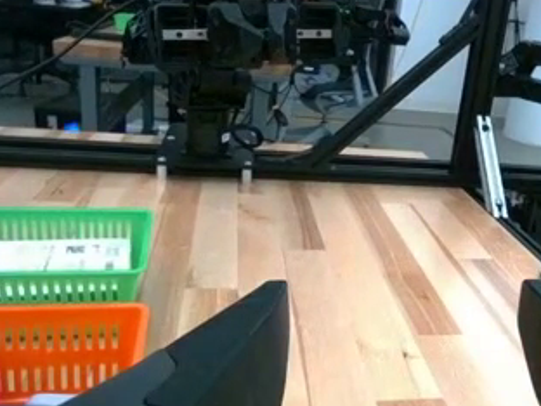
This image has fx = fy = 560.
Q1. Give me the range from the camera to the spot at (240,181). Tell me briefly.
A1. 75.3 centimeters.

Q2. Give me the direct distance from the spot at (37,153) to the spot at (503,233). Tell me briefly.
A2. It's about 58.7 centimeters.

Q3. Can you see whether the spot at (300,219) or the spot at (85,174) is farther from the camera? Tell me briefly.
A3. The spot at (85,174), by depth.

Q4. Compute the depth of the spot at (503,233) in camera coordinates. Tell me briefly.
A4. Somewhere near 64.2 centimeters.

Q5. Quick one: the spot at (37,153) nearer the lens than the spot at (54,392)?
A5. no

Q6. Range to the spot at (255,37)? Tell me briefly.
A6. I'd say 52.4 centimeters.

